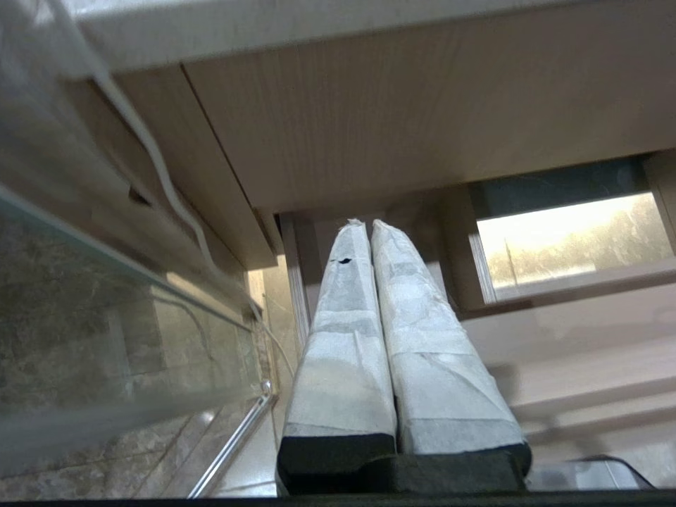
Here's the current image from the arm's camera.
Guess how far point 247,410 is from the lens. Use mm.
865 mm.
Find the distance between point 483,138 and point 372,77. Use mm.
190 mm.
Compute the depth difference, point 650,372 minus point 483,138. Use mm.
295 mm.
